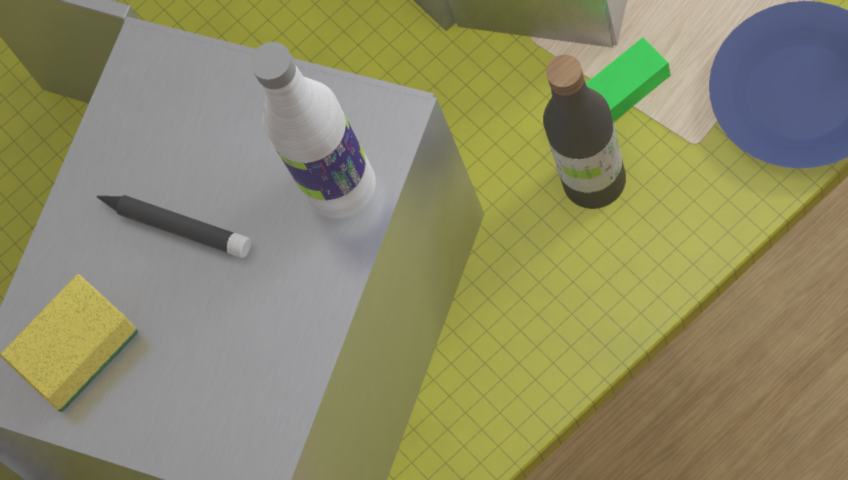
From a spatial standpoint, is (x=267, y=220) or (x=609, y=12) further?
(x=609, y=12)

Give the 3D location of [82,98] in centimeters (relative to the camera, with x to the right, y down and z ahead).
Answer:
(-33.8, -14.0, 211.1)

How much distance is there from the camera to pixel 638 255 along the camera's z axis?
1.955 m

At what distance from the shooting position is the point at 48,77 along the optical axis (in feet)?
6.854

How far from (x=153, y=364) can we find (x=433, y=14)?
51.7cm

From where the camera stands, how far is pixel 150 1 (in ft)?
7.063

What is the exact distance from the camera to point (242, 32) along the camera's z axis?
2120 millimetres

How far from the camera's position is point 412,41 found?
81.92 inches

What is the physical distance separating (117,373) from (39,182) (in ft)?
1.399

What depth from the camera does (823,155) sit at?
193.8 cm

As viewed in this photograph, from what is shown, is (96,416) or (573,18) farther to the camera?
(573,18)

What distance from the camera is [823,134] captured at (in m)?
1.959

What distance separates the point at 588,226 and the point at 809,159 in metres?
0.210

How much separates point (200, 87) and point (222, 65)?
0.027m

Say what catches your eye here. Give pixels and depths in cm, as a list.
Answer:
- sponge (69,343): 170.3 cm
- plate (785,84): 198.5 cm

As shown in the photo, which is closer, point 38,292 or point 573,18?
point 38,292

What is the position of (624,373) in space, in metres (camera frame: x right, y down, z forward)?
(0.180, 0.120, 1.917)

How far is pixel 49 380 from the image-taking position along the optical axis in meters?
1.694
